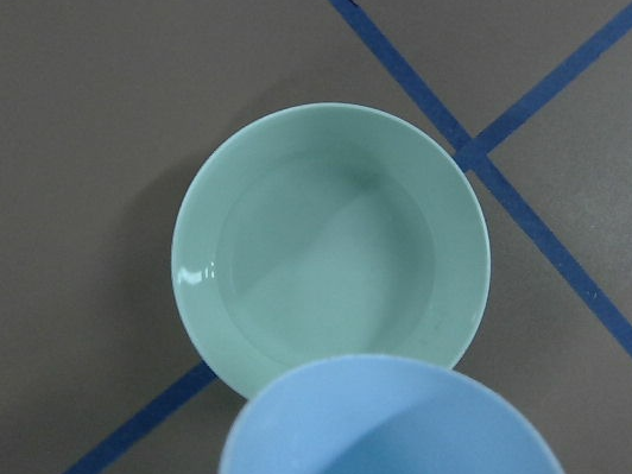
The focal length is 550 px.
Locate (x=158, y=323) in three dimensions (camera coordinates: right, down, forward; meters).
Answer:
(-0.069, 0.038, 0.243)

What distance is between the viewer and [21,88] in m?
0.25

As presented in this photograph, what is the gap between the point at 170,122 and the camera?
25.2 centimetres

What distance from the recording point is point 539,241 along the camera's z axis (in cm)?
25.5

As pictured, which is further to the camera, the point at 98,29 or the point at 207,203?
the point at 98,29

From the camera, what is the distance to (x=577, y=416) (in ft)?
0.81

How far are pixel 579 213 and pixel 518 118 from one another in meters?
0.05

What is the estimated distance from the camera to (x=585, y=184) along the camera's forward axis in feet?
0.85

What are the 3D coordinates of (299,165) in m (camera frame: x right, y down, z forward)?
(-0.007, -0.032, 0.243)

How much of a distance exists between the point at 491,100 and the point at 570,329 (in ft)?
0.37

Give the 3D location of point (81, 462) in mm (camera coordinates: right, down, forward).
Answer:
(-100, 96, 236)

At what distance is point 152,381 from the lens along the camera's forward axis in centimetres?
24.1

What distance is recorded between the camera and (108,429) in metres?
0.24

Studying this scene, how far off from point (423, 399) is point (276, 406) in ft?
0.15

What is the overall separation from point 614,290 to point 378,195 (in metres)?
0.12

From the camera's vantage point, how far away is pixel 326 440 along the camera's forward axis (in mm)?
182

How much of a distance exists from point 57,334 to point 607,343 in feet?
0.81

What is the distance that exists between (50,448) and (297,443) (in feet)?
0.41

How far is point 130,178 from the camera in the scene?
0.25 metres

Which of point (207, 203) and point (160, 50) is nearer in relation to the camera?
point (207, 203)
